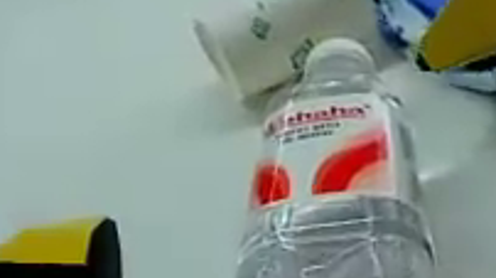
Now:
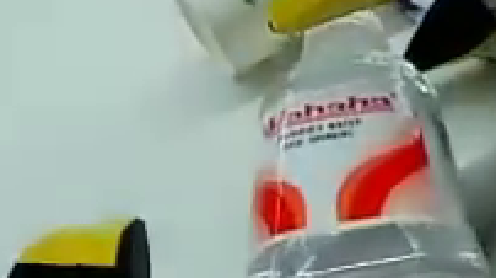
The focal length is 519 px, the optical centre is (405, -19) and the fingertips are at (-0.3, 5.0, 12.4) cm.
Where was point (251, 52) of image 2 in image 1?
[259, 81]
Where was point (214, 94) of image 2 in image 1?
[224, 116]
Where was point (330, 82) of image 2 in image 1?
[319, 96]
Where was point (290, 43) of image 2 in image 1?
[294, 72]
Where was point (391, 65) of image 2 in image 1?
[369, 85]
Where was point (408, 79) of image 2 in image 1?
[381, 96]
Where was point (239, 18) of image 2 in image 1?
[251, 50]
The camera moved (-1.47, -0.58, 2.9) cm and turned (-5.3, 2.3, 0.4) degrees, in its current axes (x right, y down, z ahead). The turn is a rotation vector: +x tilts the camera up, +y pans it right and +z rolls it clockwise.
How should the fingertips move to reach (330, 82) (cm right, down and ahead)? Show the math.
Match in image 1: (319, 96)
Lens distortion: small
Corrected for the turn = (319, 96) rotated by (5.3, -2.3, -0.4) degrees = (300, 48)
Parallax in y = 48 - 82 = -34 px
Pixels from centre = 48 - (-19) = 67 px
Depth = (focal length × move down - pixels from centre × move ahead) / parallax = (519 × (-0.58) - 67 × 2.9) / (-34) = (-301.02 - 194.3) / (-34) = -495.32 / (-34) = 14.6 cm
Right of the camera = (x - centre x) × depth / focal length = (330 - 405) × 14.6 / 519 = -2.1 cm
Down from the camera = (y - centre y) × depth / focal length = (82 - (-19)) × 14.6 / 519 = 2.8 cm
From the fingertips = (right, down, depth) - fingertips = (-2.1, 2.8, 14.6) - (-0.3, 5.0, 12.4) = (-1.8, -2.2, 2.2) cm
Would the fingertips close on that exact spot? no
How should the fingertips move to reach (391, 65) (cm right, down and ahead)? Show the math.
Match in image 1: (369, 85)
Lens distortion: small
Corrected for the turn = (369, 85) rotated by (5.3, -2.3, -0.4) degrees = (349, 36)
Parallax in x = 349 - 391 = -42 px
Pixels from centre = 349 - 405 = -56 px
Depth = (focal length × move right - pixels from centre × move ahead) / parallax = (519 × (-1.47) - (-56) × 2.9) / (-42) = (-762.93 - (-162.4)) / (-42) = -600.53 / (-42) = 14.3 cm
Right of the camera = (x - centre x) × depth / focal length = (391 - 405) × 14.3 / 519 = -0.4 cm
Down from the camera = (y - centre y) × depth / focal length = (65 - (-19)) × 14.3 / 519 = 2.3 cm
From the fingertips = (right, down, depth) - fingertips = (-0.4, 2.3, 14.3) - (-0.3, 5.0, 12.4) = (-0.1, -2.7, 1.9) cm
Would the fingertips close on that exact spot? no
